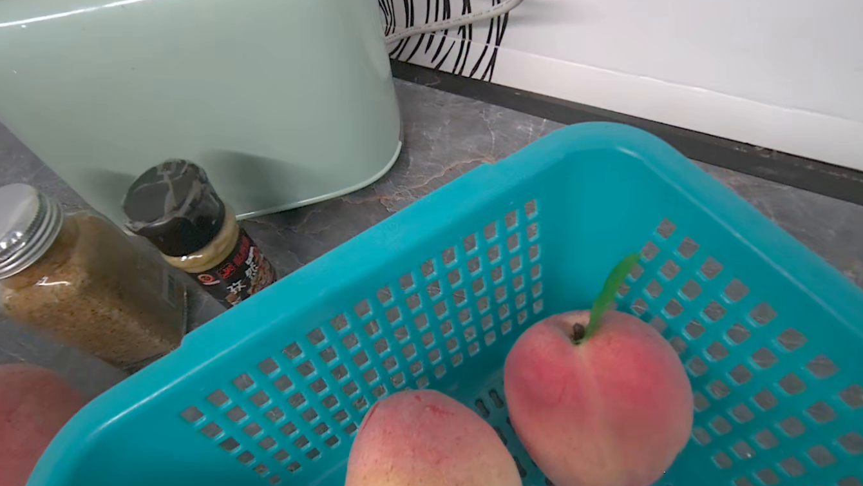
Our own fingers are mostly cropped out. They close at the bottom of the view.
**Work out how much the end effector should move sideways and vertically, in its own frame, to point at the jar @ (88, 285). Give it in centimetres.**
left by 16.1, down by 2.8

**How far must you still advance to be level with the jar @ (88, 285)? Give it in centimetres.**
11.8

